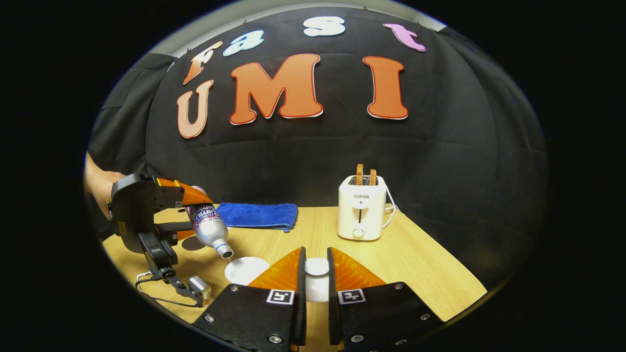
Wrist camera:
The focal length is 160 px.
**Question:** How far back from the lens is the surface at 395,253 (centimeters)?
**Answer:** It's 28.9 centimeters away.

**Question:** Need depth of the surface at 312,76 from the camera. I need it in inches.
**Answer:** Maybe 17.1 inches.

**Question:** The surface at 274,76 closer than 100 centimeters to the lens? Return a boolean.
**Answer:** True

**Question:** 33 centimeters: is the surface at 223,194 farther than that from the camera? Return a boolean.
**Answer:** True

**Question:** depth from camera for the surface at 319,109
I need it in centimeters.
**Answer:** About 48.6 centimeters.

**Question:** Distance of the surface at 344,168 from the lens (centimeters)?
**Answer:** 56.5 centimeters from the camera.

